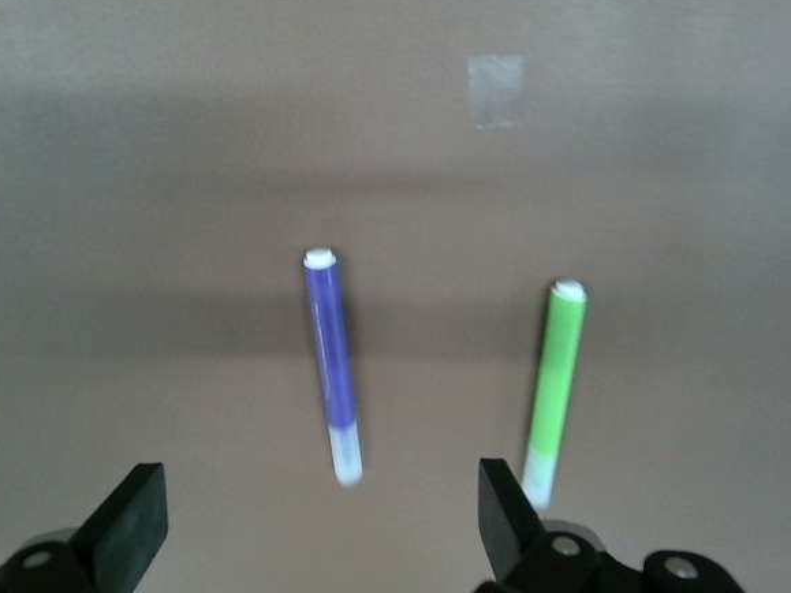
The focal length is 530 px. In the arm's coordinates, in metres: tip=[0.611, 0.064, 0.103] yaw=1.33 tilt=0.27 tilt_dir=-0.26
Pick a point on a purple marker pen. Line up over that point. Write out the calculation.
Purple marker pen: pixel (321, 271)
Going straight down, the gripper lands at: (337, 324)
Error right in the image ≈ -0.006 m
Error up in the image ≈ 0.028 m
Image right, in the arm's axes = (cos(yaw), sin(yaw)) = (cos(1.33), sin(1.33)) = (0.238, 0.971)
Image up, in the arm's axes = (-sin(yaw), cos(yaw)) = (-0.971, 0.238)
Move = error right * image right + error up * image up = -0.006 * (0.238, 0.971) + 0.028 * (-0.971, 0.238) = (-0.029, 0.001) m
Goal = tip + move = (0.611, 0.064) + (-0.029, 0.001) = (0.582, 0.065) m
Length of the move = sqrt((-0.029)^2 + 0.001^2) = 0.029 m
Lined up already (within 0.02 m)? 0.029 >= 0.02, so no
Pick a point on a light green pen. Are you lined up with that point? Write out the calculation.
Light green pen: pixel (567, 299)
Going straight down, the gripper lands at: (337, 324)
Error right in the image ≈ 0.113 m
Error up in the image ≈ 0.011 m
Image right, in the arm's axes = (cos(yaw), sin(yaw)) = (cos(1.33), sin(1.33)) = (0.238, 0.971)
Image up, in the arm's axes = (-sin(yaw), cos(yaw)) = (-0.971, 0.238)
Move = error right * image right + error up * image up = 0.113 * (0.238, 0.971) + 0.011 * (-0.971, 0.238) = (0.016, 0.112) m
Goal = tip + move = (0.611, 0.064) + (0.016, 0.112) = (0.627, 0.176) m
Length of the move = sqrt(0.016^2 + 0.112^2) = 0.113 m
Lined up (within 0.02 m)? 0.113 >= 0.02, so no
